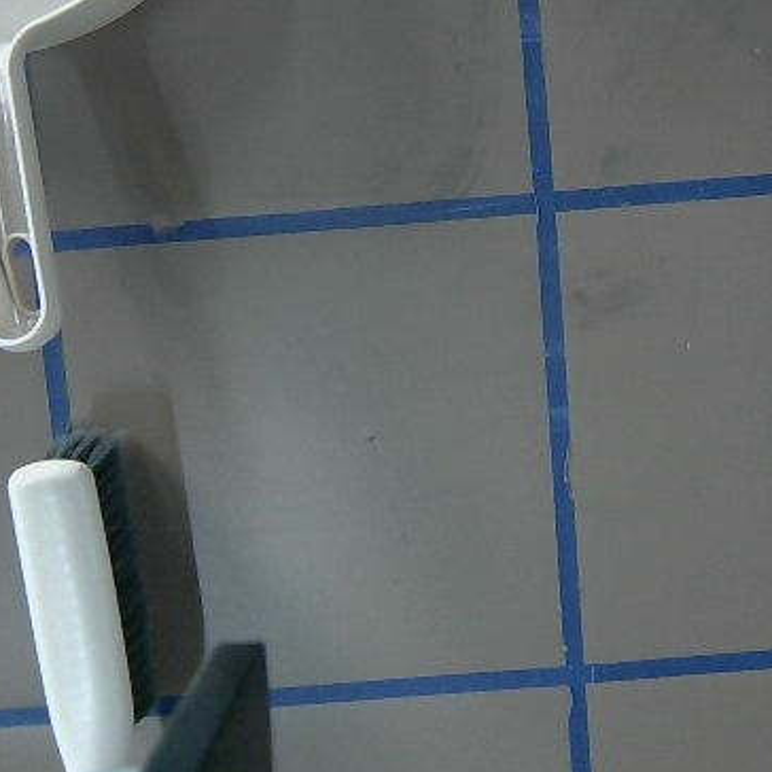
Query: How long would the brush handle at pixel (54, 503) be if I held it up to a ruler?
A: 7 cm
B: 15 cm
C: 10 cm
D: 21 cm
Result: B
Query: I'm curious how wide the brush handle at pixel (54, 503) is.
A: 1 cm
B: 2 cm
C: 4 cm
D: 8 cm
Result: C
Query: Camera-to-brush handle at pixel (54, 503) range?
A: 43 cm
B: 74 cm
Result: A
